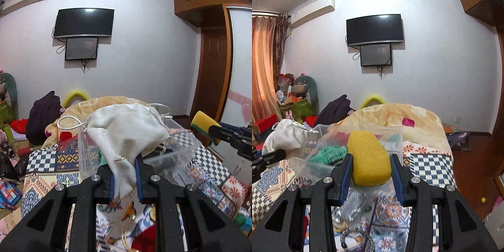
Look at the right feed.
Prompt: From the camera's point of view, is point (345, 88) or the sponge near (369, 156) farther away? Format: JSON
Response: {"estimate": "point (345, 88)"}

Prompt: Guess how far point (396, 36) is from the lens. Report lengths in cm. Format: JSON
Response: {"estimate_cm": 116.5}

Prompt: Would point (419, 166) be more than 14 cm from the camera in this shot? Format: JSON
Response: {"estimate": true}

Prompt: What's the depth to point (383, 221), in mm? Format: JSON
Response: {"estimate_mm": 161}

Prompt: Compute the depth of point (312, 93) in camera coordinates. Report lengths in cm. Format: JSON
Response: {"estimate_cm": 155.4}

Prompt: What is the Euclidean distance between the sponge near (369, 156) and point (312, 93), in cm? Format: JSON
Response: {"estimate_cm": 181.4}

